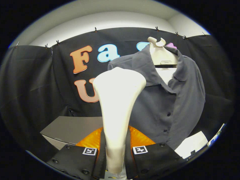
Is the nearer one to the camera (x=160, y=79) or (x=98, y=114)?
(x=160, y=79)

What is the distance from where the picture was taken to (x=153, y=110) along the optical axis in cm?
30.1

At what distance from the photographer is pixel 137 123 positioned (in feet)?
1.038

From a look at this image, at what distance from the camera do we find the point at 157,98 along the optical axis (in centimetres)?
29.0

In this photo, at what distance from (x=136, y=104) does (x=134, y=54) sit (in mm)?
238

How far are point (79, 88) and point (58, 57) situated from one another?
67.8 cm

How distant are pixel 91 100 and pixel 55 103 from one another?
57.5cm

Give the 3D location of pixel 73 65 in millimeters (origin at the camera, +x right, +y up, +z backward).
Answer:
(-632, 385, -922)

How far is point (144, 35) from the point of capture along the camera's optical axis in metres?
0.836

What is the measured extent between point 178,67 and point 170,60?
49 millimetres

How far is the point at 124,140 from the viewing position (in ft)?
0.320

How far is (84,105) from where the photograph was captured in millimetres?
1127

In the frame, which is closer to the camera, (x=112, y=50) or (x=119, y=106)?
(x=119, y=106)

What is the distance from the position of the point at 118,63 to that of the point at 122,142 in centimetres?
29.7

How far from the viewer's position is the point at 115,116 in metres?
0.105

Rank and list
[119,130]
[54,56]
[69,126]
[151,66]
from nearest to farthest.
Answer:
[119,130] → [151,66] → [69,126] → [54,56]

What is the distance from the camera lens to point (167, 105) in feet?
0.953

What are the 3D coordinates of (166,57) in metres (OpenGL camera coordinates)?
(0.204, 0.162, -0.277)

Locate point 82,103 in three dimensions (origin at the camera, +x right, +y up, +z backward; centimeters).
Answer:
(-56.5, -22.8, -111.5)

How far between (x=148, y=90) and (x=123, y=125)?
0.222 meters

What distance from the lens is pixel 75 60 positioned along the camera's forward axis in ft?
2.964

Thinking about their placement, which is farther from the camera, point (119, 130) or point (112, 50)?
point (112, 50)

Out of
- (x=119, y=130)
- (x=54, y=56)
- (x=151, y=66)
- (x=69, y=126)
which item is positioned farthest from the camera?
(x=54, y=56)
